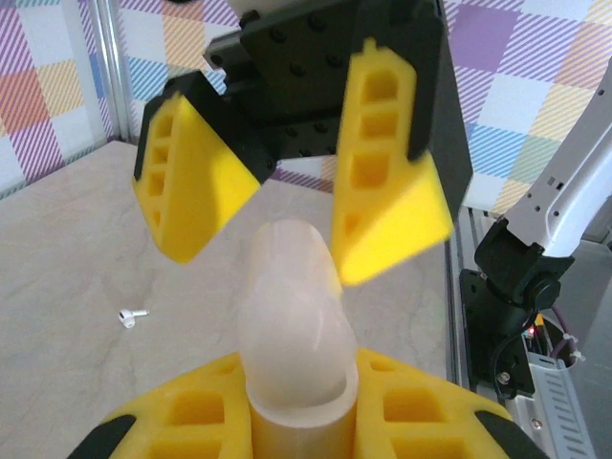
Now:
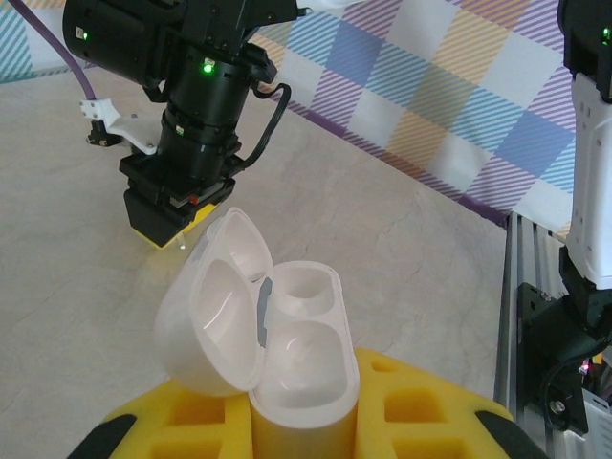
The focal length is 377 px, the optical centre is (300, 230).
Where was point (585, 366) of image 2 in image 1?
[531, 330]
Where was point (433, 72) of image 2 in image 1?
hidden
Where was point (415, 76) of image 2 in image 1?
hidden
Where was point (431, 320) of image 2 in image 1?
[381, 330]
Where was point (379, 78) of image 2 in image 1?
hidden
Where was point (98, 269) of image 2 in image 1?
[66, 373]
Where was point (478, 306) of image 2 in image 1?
[424, 304]
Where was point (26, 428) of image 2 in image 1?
out of view
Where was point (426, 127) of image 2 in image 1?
hidden
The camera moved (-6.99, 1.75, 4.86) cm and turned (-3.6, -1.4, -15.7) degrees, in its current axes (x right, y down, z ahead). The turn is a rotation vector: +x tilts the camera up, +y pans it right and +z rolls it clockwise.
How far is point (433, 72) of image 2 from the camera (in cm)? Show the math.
In image 1: hidden, so can't triangulate
Estimated depth ≈ 64.4 cm
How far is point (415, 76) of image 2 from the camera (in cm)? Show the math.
In image 1: hidden, so can't triangulate
Estimated depth ≈ 66.1 cm
